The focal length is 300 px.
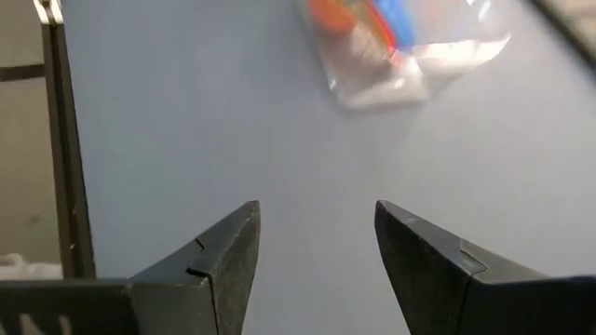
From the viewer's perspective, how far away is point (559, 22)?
51.3 cm

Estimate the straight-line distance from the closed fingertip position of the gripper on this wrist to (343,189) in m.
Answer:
0.19

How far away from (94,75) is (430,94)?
0.37 m

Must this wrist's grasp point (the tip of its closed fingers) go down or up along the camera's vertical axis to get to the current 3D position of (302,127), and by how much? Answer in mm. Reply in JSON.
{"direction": "up", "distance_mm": 61}

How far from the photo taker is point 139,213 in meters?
0.24

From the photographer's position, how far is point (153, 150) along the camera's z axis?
0.27 metres

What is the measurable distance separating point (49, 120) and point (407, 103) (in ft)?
1.19

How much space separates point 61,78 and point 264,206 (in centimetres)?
22.4

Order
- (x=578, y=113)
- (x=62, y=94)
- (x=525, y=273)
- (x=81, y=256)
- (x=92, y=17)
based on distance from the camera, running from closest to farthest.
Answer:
1. (x=525, y=273)
2. (x=81, y=256)
3. (x=62, y=94)
4. (x=92, y=17)
5. (x=578, y=113)

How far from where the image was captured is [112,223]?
0.777 ft

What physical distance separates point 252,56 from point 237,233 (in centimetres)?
29.9

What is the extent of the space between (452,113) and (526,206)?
13.2 cm

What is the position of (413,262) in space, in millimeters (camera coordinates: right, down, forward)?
(31, 25, 80)

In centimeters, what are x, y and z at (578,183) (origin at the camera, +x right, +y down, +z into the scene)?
(34.0, 1.8, 36.2)

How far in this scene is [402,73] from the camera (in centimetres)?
37.8

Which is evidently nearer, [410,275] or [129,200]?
[410,275]

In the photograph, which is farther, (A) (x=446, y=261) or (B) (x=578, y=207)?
(B) (x=578, y=207)

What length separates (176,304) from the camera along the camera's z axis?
46 millimetres

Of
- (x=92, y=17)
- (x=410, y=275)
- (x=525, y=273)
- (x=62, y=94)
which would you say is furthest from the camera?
(x=92, y=17)

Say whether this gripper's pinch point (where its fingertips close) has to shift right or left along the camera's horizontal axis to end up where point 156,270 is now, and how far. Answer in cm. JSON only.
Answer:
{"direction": "left", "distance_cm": 3.9}

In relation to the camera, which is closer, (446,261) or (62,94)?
(446,261)

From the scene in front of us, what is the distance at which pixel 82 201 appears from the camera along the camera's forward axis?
0.785 feet

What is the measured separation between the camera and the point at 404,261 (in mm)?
84

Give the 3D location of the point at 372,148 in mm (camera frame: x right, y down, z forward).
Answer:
(80, -21, 320)

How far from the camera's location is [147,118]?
0.922 feet

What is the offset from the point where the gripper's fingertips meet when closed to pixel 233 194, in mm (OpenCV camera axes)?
(-67, 4, 158)

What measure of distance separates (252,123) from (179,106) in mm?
72
